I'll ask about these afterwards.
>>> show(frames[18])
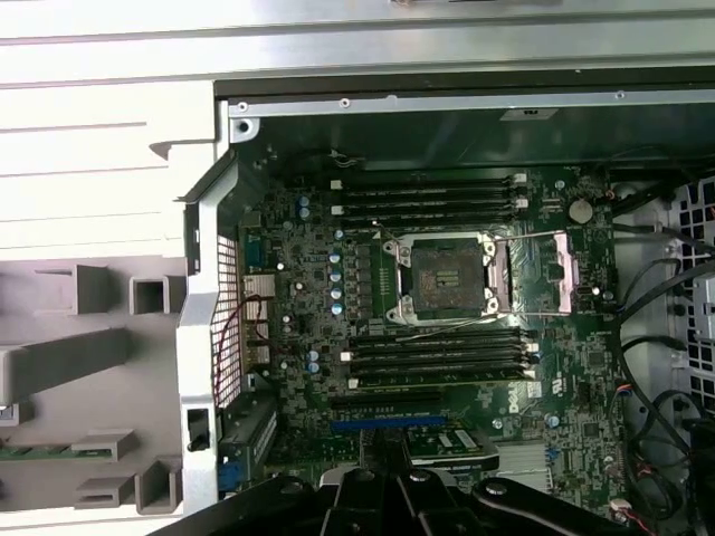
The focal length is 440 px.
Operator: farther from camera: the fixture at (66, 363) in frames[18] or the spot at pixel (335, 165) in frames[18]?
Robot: spot at pixel (335, 165) in frames[18]
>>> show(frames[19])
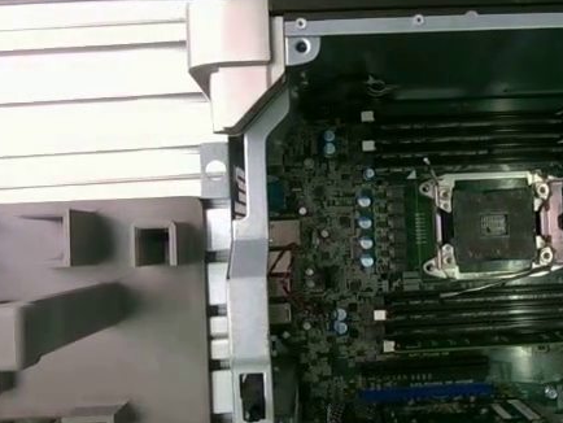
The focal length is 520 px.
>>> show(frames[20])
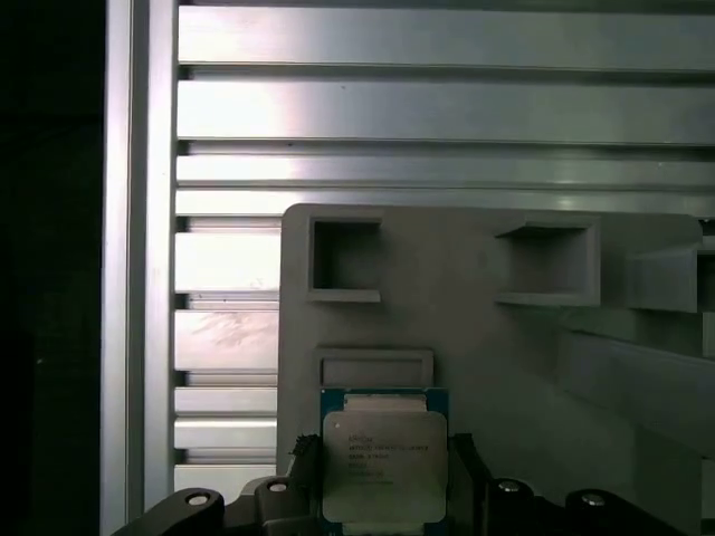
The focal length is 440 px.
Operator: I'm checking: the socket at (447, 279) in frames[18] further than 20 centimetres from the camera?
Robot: yes
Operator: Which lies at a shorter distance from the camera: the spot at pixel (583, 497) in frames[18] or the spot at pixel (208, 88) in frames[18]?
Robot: spot at pixel (208, 88) in frames[18]
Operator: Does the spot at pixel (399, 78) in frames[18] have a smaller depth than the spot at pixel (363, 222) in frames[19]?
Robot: yes
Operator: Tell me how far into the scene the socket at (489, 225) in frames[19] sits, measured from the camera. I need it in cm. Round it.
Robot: 35
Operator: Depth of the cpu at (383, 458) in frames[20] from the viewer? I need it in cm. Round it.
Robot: 15
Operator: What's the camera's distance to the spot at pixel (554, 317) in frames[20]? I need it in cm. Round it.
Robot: 22
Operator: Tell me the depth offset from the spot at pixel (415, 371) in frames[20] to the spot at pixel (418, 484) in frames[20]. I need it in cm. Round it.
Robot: -6
